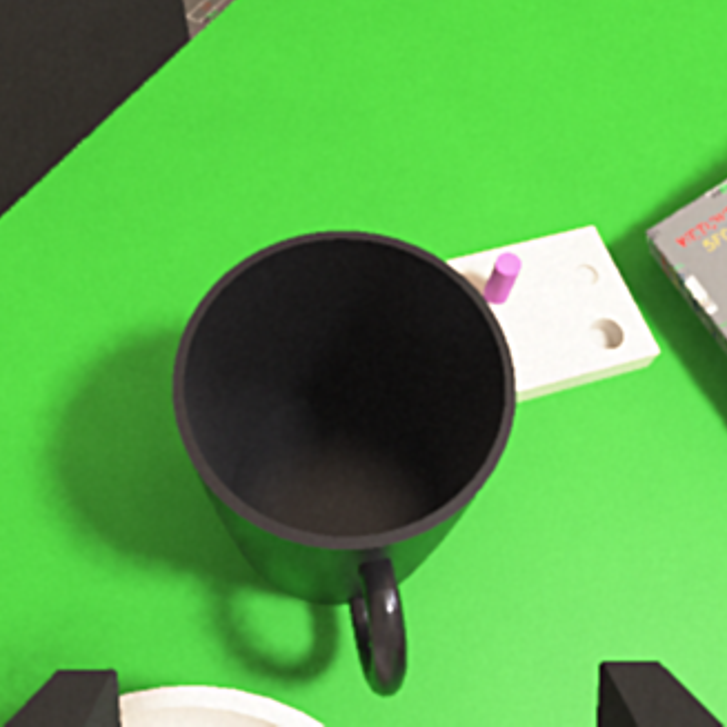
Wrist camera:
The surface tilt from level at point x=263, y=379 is 88°.
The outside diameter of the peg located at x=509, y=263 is 1 centimetre.
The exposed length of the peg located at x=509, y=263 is 3 centimetres.
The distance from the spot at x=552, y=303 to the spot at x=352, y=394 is 10 centimetres.
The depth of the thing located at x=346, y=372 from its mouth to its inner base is 12 centimetres.
